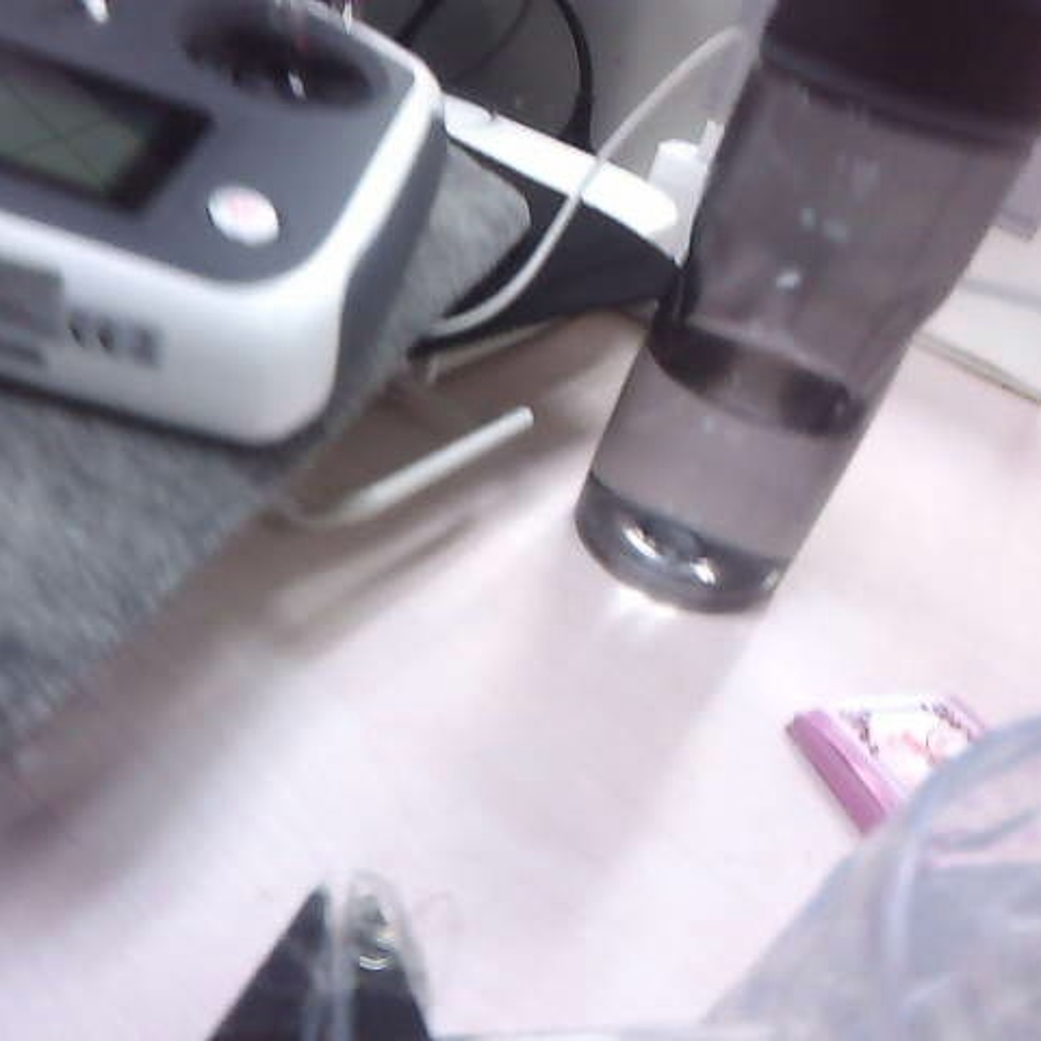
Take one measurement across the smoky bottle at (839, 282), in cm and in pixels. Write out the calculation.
Real size: about 6.5 cm
Opposite edges: (703, 202), (918, 329)
Size in pixels = sqrt((918 - 703)^2 + (329 - 202)^2) = 250 px
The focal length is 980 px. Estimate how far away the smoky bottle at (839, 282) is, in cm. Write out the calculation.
Depth = focal length * real size / size in pixels = 980 * 6.5 / 250 = 25.5 cm
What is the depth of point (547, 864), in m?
0.219
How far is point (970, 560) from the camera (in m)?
0.375
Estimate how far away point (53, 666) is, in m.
0.154
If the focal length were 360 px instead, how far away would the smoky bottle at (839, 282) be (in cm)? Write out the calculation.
Depth = focal length * real size / size in pixels = 360 * 6.5 / 250 = 9.4 cm
